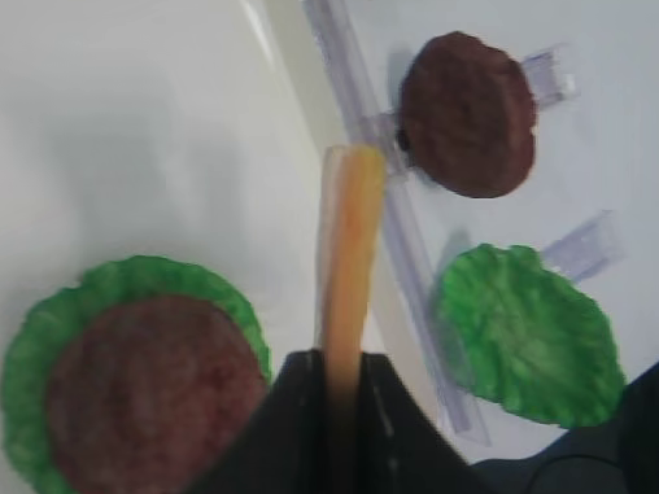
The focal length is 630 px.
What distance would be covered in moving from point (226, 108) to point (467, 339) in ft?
0.63

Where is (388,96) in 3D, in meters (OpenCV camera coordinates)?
(0.034, -0.087, 0.363)

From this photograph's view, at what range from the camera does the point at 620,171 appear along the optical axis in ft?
1.49

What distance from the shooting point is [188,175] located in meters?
0.32

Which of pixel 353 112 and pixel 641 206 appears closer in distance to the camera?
pixel 353 112

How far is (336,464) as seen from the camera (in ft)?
0.33

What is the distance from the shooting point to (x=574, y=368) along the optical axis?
0.34 meters

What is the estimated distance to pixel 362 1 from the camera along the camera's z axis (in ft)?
1.16

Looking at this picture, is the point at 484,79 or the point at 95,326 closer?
the point at 95,326

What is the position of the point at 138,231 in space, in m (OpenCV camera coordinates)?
(-0.092, -0.008, 0.308)

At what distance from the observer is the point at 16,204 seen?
0.935 ft

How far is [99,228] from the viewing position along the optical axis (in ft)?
0.98

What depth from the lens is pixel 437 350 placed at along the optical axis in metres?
0.38

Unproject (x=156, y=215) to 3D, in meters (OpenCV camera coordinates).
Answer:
(-0.085, -0.015, 0.311)

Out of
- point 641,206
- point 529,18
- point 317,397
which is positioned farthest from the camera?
point 641,206

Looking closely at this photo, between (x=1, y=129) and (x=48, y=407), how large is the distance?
123 millimetres

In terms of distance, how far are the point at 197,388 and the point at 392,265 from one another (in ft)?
0.41

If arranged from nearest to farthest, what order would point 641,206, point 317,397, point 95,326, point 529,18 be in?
point 317,397 → point 95,326 → point 529,18 → point 641,206

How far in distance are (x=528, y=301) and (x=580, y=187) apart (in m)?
0.13

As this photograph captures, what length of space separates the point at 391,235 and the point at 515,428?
6.38 inches

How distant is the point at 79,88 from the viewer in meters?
0.29

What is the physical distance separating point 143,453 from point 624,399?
36.1 centimetres
